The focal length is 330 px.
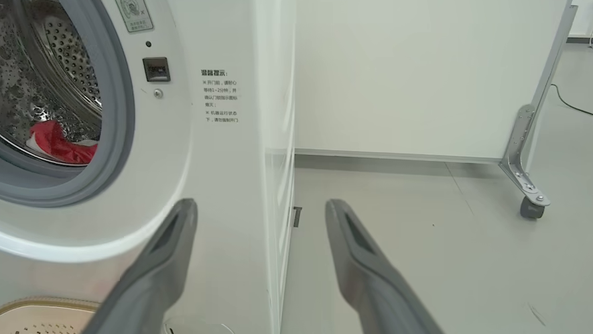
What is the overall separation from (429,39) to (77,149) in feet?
2.135

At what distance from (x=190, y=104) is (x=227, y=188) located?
7.3 cm

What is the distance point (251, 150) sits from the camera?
0.845 ft

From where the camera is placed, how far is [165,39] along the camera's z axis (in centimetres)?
23.2

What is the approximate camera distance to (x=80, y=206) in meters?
0.310

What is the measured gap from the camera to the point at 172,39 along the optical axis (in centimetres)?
23.1

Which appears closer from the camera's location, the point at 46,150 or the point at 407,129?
the point at 46,150

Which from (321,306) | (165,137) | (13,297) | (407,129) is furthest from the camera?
(407,129)

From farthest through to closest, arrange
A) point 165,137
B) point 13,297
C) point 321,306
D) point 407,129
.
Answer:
point 407,129 > point 321,306 > point 13,297 > point 165,137

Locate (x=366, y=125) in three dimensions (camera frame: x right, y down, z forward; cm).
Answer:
(15.1, -9.1, 79.5)

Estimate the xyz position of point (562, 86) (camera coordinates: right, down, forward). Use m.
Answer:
(1.075, -0.323, 1.531)

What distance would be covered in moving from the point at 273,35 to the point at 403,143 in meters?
0.594

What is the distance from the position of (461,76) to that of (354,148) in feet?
0.827

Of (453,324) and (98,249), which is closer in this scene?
(98,249)

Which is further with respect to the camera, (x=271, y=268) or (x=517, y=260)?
(x=517, y=260)

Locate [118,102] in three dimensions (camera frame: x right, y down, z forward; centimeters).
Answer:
(-14.1, -5.2, 25.1)

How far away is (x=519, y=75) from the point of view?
730mm

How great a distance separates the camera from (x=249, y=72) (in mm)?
230

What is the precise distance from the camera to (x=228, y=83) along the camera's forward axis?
9.18 inches

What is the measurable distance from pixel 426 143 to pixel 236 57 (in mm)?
674

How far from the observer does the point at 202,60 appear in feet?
0.738

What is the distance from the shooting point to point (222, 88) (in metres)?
0.234

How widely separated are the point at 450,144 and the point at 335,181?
0.869ft
